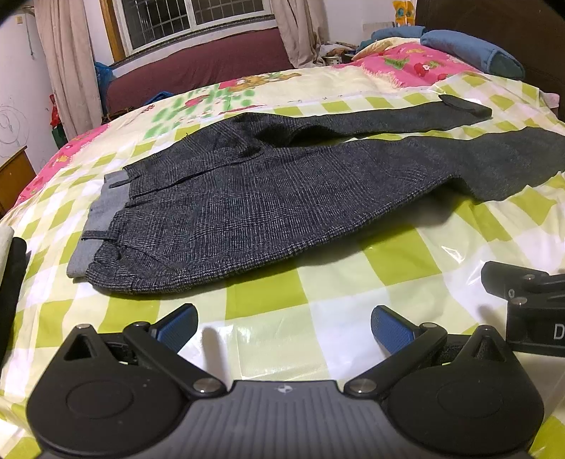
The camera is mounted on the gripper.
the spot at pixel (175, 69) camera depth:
1.67 m
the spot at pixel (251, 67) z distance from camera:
1.75 m
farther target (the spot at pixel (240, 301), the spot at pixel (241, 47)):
The spot at pixel (241, 47)
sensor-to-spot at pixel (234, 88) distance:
0.84 m
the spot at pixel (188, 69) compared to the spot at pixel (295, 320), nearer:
The spot at pixel (295, 320)
